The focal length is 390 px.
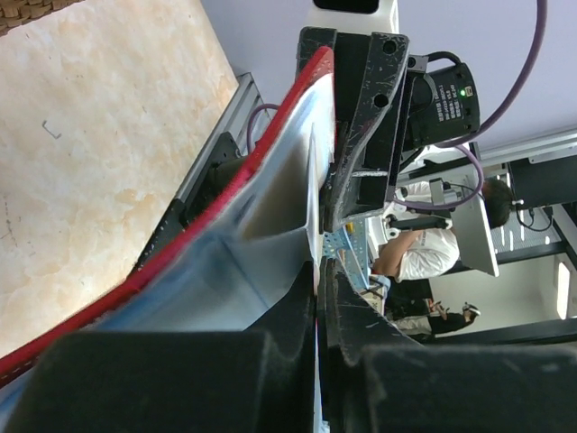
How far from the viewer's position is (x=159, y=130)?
0.431 metres

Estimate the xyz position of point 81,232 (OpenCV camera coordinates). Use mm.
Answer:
(-156, 12, 308)

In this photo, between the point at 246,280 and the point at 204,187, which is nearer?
the point at 246,280

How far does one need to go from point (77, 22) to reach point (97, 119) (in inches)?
3.44

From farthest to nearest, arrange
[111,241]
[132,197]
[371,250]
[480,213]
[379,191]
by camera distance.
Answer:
[371,250]
[480,213]
[132,197]
[111,241]
[379,191]

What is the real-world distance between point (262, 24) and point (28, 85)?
467 millimetres

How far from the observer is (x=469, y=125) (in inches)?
11.68

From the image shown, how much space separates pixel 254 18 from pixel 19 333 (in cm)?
59.1

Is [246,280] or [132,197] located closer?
[246,280]

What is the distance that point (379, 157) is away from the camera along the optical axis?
0.752 feet

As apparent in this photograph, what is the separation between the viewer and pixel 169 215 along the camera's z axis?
1.358ft

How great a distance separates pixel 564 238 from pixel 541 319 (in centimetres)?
97.7

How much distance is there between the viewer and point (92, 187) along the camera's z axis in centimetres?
32.8

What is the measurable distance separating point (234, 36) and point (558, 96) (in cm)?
61.9

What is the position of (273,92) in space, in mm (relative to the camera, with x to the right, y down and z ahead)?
(-28, -243, 767)

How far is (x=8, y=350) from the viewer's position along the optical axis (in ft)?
0.793

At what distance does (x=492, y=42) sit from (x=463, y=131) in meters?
0.475

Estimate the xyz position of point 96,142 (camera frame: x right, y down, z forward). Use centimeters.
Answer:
(-16.1, -6.3, 34.3)

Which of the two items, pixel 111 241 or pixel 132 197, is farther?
pixel 132 197

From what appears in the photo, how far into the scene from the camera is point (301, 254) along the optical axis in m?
0.129

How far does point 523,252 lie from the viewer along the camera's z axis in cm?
429.9

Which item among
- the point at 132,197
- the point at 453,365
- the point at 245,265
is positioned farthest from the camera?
the point at 132,197

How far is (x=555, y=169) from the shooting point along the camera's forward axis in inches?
33.25
